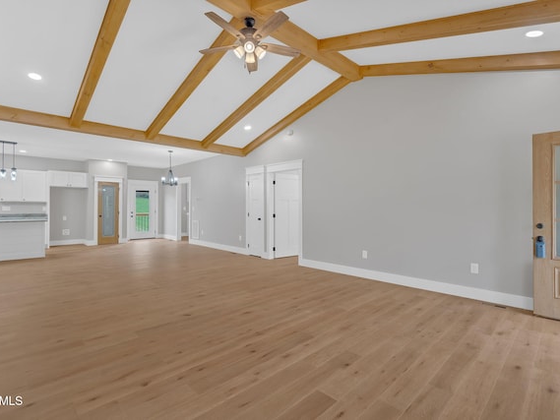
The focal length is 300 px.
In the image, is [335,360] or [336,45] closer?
[335,360]

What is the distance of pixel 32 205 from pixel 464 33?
432 inches

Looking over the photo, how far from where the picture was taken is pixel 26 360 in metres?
2.35

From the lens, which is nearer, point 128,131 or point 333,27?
point 333,27

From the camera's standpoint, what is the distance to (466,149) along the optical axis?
3921mm

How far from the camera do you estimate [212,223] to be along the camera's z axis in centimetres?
871

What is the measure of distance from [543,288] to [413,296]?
1.36 meters

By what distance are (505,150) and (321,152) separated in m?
2.92

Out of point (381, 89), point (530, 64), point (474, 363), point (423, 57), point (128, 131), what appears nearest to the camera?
point (474, 363)

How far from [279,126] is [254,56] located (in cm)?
326

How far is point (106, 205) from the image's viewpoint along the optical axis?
9.84 meters

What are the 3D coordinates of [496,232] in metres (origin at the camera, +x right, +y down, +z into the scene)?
(2.73, 0.29, 3.68)

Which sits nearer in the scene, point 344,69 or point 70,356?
point 70,356

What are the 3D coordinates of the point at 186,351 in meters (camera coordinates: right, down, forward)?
(-0.78, 1.19, 2.49)

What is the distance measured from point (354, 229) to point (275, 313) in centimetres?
242

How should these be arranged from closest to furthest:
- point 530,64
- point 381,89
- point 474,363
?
point 474,363 → point 530,64 → point 381,89

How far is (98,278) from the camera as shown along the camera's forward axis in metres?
5.05

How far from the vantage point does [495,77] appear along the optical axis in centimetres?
371

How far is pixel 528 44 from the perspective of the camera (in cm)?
321

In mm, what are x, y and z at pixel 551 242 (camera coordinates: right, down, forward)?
(2955, 354, 3160)

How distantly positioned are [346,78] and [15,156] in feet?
31.0

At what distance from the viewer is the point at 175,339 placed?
2710 millimetres

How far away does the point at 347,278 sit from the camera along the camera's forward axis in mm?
4952
